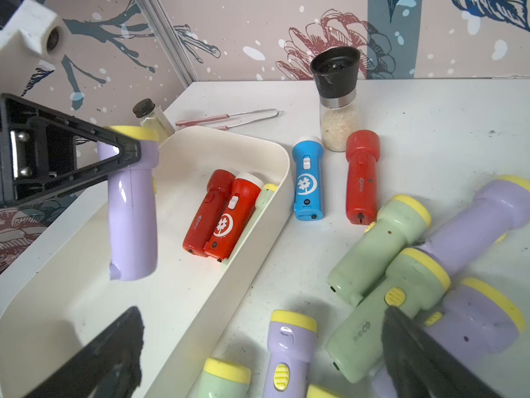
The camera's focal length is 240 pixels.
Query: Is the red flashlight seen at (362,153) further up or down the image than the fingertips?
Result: Up.
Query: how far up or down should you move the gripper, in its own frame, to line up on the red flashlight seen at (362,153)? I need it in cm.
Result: Down: 2.3 cm.
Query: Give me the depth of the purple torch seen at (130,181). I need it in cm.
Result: About 18.6 cm.
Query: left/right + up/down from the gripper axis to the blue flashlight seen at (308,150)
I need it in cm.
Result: Right: 6.4 cm; down: 3.1 cm.
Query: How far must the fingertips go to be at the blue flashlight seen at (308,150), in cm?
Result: About 27.9 cm.
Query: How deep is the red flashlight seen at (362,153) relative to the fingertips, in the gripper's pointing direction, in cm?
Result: About 23.7 cm.
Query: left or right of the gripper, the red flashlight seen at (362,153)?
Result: Right.
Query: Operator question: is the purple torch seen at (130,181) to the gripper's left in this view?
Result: Yes.
